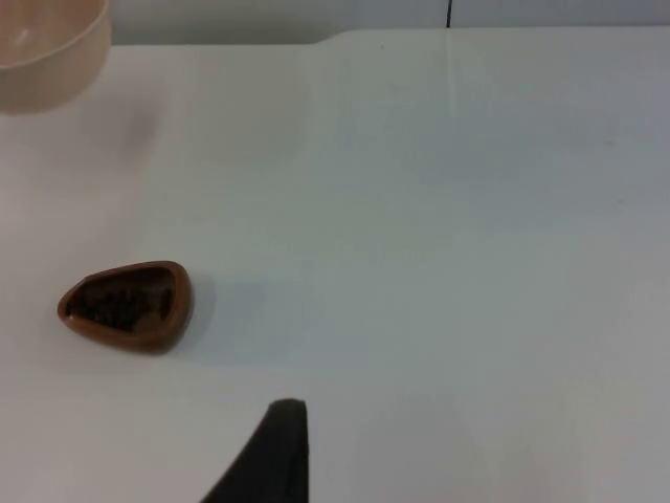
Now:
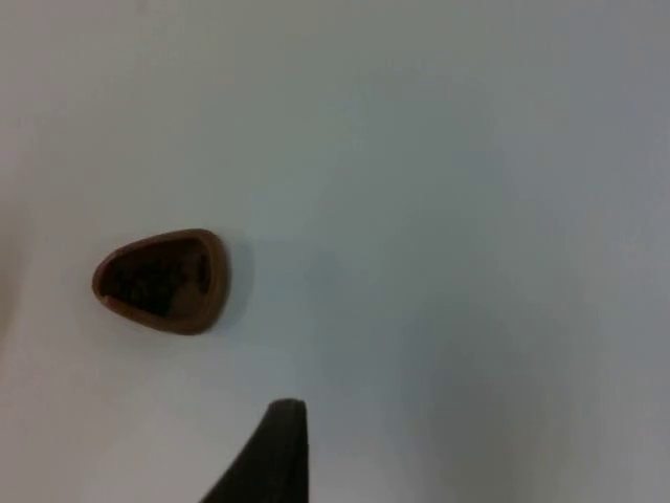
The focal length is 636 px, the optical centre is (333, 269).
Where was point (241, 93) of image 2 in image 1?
[214, 167]
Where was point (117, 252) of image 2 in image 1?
[87, 278]
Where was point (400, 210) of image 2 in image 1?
[352, 254]
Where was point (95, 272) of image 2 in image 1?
[63, 297]
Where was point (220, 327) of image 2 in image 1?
[179, 349]
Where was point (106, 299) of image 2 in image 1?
[71, 318]
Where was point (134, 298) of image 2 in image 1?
[98, 320]
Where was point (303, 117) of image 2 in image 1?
[268, 185]
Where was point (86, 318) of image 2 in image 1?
[47, 341]
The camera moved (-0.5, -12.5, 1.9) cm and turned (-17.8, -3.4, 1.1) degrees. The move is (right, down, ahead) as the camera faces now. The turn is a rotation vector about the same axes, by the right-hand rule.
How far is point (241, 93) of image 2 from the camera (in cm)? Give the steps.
Match in image 1: (214, 167)
Lens distortion: small
Without the rotation = (214, 167) rotated by (17.8, 3.4, -1.1) degrees = (238, -49)
Shift in y = -49 - 93 = -142 px
Pixels from centre = -49 - 269 = -318 px
Depth = (focal length * move down - pixels from centre * move ahead) / shift = (636 * (-12.5) - (-318) * 1.9) / (-142) = (-7950 - (-604.2)) / (-142) = -7345.8 / (-142) = 51.7 cm
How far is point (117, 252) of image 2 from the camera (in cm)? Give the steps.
Match in image 1: (87, 278)
Lens distortion: small
Without the rotation = (87, 278) rotated by (17.8, 3.4, -1.1) degrees = (118, 81)
Shift in y = 81 - 252 = -171 px
Pixels from centre = 81 - 269 = -188 px
Depth = (focal length * move down - pixels from centre * move ahead) / shift = (636 * (-12.5) - (-188) * 1.9) / (-171) = (-7950 - (-357.2)) / (-171) = -7592.8 / (-171) = 44.4 cm
